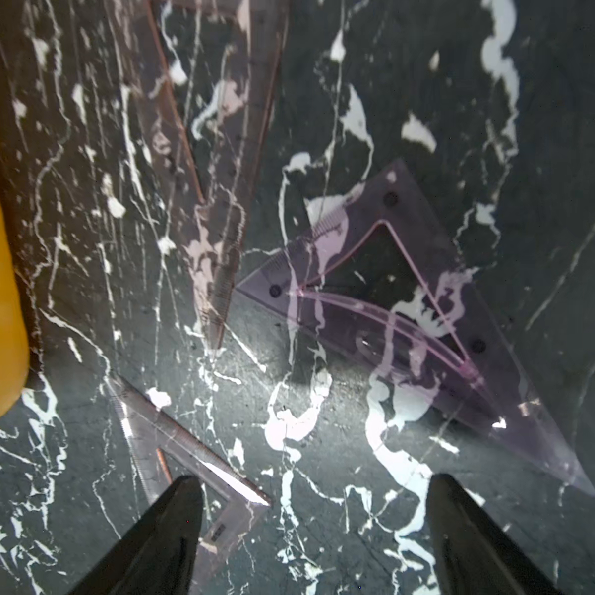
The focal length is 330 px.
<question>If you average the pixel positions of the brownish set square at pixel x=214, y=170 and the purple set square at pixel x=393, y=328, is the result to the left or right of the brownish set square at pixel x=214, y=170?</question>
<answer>right</answer>
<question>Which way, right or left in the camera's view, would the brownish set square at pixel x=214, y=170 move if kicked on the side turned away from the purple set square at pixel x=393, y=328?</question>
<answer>right</answer>
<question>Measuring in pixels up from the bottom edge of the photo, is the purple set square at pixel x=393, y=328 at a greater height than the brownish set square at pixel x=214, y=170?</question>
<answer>no</answer>
